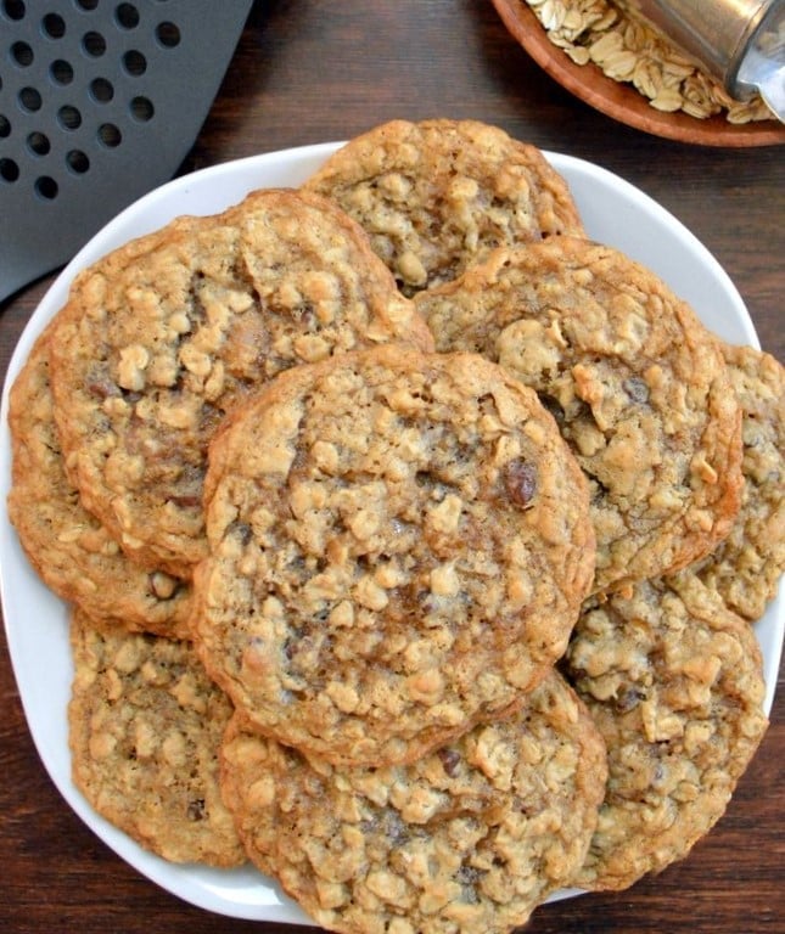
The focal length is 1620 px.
[request] How wide is the stack of cookies located at [404, 540], so I know how far to open the claw (inches)? Answer in JSON.
[reply] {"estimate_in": 7.7}
[request] would the cookie with oats located at [388, 553] be more than 2 inches across
Answer in JSON.
[reply] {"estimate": true}
[request] Give me the depth of the cookie with oats located at [388, 553]. Answer in inches. Answer in JSON.
[reply] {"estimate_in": 14.9}
